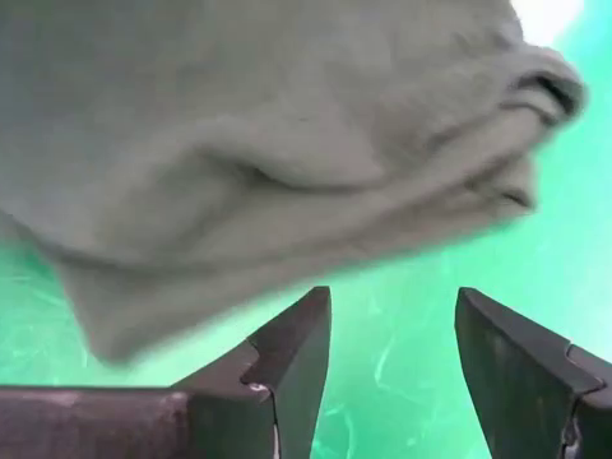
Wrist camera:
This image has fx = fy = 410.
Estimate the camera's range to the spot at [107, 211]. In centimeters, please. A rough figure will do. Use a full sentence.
The depth of the spot at [107, 211] is 19cm.

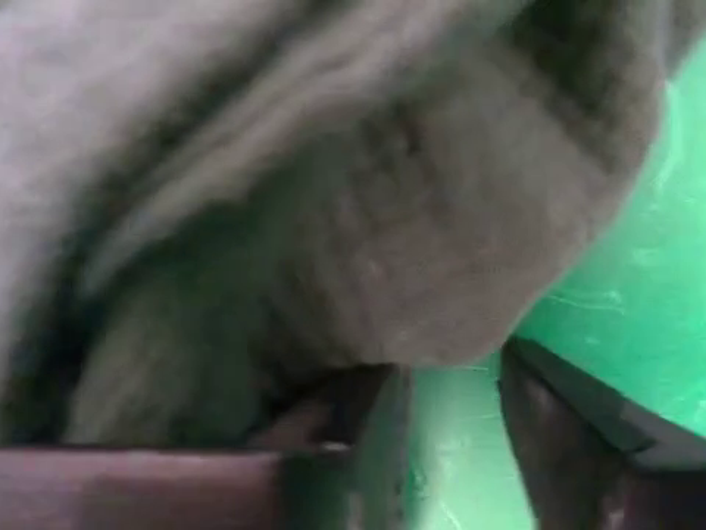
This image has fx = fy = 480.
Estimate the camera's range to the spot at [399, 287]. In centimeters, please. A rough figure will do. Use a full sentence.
The depth of the spot at [399, 287] is 9cm.

